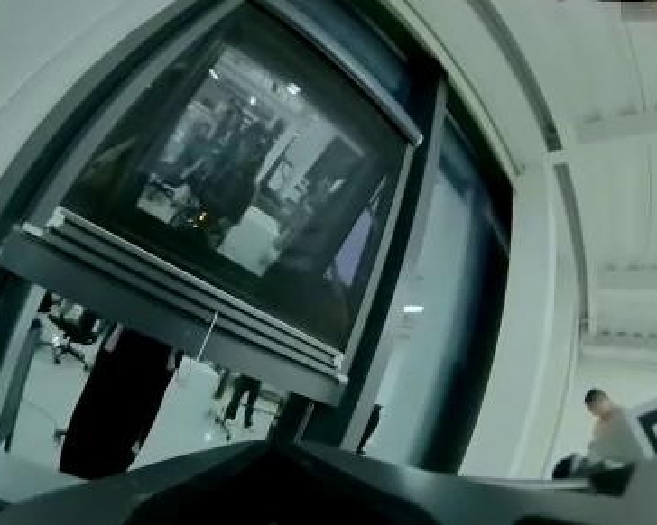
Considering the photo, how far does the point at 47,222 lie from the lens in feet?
0.897

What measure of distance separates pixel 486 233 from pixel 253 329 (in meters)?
1.699

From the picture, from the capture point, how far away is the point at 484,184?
5.673 ft

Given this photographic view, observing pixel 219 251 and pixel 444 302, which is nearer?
pixel 219 251

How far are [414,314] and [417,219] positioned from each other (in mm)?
542

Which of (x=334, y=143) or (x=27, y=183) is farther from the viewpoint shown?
(x=334, y=143)

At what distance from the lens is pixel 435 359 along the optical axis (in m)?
1.264

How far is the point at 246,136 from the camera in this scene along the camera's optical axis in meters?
0.544

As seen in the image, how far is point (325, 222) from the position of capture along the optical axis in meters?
0.645

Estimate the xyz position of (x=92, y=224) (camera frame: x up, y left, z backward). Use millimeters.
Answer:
(73, 357, -327)

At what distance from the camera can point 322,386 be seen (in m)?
0.569

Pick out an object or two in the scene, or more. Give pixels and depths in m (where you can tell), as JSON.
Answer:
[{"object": "person", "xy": [614, 423]}, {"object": "screen", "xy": [249, 184], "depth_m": 0.536}]

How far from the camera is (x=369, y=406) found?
1.949ft

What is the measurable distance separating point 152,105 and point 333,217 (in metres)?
0.451

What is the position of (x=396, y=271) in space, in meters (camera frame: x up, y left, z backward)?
(-0.021, -0.174, -0.710)

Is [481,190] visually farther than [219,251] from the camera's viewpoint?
Yes

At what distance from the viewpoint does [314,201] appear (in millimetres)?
635

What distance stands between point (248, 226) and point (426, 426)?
1.291 m
